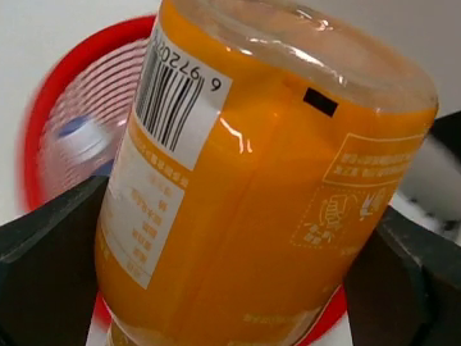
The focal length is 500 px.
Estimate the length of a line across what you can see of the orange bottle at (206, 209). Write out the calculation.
Actual span ≈ 5.4 cm
Endpoints: (112, 178), (352, 258)
Span in the image = √((352 - 112)² + (258 - 178)²) = 253 px
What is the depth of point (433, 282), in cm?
7.6
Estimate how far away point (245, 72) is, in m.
0.084
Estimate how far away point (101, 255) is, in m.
0.115
